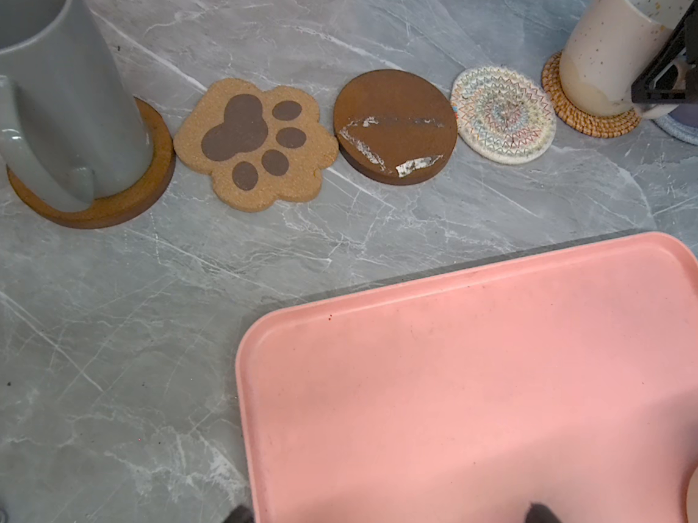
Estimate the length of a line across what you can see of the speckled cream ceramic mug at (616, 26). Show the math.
Physical size ≈ 6.8 cm
Edges: (586, 9), (659, 50)
Apparent size = √((659 − 586)² + (50 − 9)²) = 84 px
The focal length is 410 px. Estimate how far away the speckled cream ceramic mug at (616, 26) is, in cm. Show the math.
Depth = focal length × physical size ÷ apparent size = 410 × 6.8 ÷ 84 = 33.2 cm
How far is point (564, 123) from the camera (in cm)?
40.0
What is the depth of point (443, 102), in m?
0.371
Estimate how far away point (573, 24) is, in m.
0.452
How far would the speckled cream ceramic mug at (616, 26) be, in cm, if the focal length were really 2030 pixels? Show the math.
Depth = focal length × physical size ÷ apparent size = 2030 × 6.8 ÷ 84 = 164.3 cm
